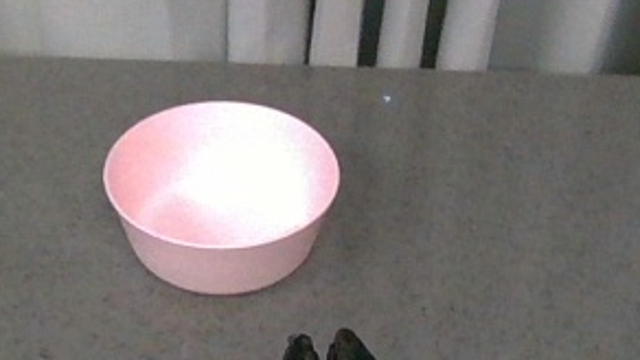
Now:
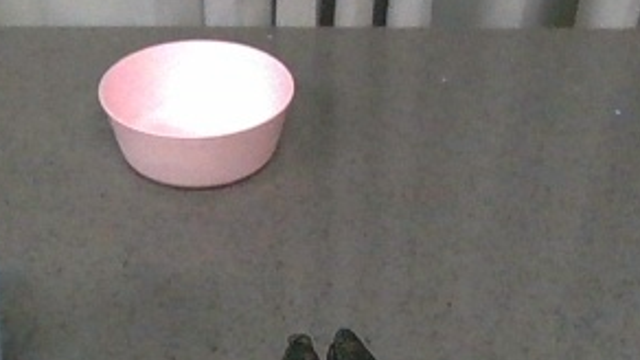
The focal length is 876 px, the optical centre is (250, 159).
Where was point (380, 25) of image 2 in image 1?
[431, 65]
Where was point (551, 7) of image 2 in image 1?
[631, 48]
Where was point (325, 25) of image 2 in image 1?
[367, 64]
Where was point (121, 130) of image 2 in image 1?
[131, 229]
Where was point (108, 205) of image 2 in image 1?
[113, 314]
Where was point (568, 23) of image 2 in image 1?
out of view
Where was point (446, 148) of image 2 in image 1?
[514, 242]
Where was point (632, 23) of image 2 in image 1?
out of view
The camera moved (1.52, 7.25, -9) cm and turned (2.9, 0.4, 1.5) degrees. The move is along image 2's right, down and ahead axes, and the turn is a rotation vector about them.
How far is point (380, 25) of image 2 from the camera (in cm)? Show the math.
Same point in image 1: (431, 65)
Lens distortion: small
With the camera's turn undone = (431, 65) rotated by (-2.9, -0.4, -1.5) degrees = (422, 105)
Parallax in y = 105 - 25 = 80 px
Pixels from centre = 105 - 159 = -54 px
Depth = (focal length * move down - pixels from centre * move ahead) / parallax = (876 * 7.25 - (-54) * (-9)) / 80 = (6351 - 486) / 80 = 5865 / 80 = 73.3 cm
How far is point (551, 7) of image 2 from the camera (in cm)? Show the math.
Same point in image 1: (631, 48)
Lens distortion: small
With the camera's turn undone = (631, 48) rotated by (-2.9, -0.4, -1.5) degrees = (619, 83)
Parallax in y = 83 - 7 = 76 px
Pixels from centre = 83 - 159 = -76 px
Depth = (focal length * move down - pixels from centre * move ahead) / parallax = (876 * 7.25 - (-76) * (-9)) / 76 = (6351 - 684) / 76 = 5667 / 76 = 74.6 cm
